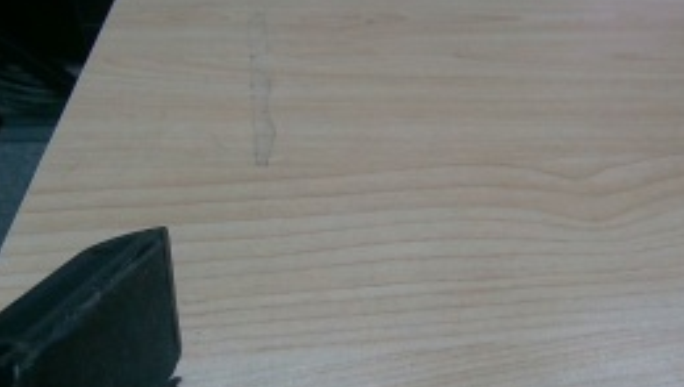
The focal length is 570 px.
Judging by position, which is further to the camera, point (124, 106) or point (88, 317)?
point (124, 106)

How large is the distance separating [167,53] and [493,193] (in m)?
0.18

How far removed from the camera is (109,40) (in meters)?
0.31

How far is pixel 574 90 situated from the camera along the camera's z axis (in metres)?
0.28

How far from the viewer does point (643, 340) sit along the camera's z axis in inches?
6.18

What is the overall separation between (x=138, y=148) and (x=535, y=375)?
0.17 meters

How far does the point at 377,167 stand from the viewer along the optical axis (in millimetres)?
227

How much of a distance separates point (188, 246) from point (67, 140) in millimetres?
85

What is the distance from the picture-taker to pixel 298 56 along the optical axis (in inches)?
11.99

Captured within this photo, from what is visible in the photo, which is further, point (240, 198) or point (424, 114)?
point (424, 114)

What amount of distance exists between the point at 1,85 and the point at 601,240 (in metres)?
1.44

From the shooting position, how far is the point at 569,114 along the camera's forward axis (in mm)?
261

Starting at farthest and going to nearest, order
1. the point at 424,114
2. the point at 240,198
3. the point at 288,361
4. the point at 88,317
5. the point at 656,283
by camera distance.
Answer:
the point at 424,114
the point at 240,198
the point at 656,283
the point at 288,361
the point at 88,317

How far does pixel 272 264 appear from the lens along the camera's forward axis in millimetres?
184

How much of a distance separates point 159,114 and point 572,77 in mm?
202

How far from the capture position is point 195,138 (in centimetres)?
24.2

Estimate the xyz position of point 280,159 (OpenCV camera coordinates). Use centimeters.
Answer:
(-2.4, -1.3, 23.1)

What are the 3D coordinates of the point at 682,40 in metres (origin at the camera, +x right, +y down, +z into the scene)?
(0.204, -0.091, 0.333)

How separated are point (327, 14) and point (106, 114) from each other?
153 mm

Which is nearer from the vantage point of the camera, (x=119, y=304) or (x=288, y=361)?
(x=119, y=304)

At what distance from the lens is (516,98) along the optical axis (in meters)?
0.27

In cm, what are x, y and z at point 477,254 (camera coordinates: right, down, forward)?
(4.6, 2.0, 18.7)

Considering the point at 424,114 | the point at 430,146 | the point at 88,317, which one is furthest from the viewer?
the point at 424,114
